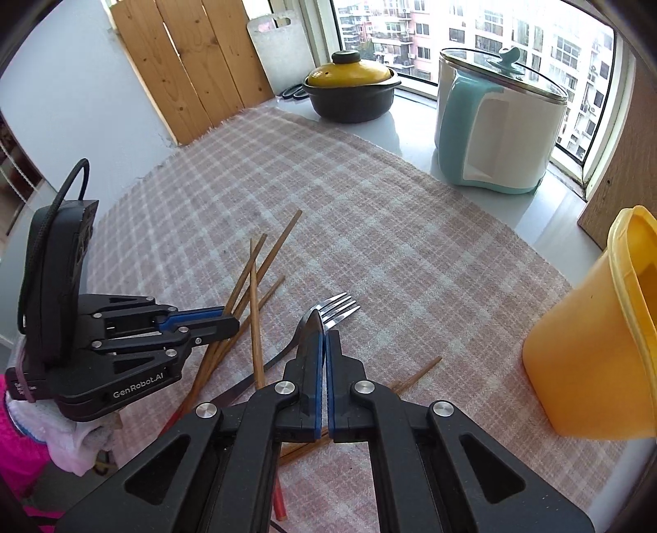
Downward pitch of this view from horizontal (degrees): 58°
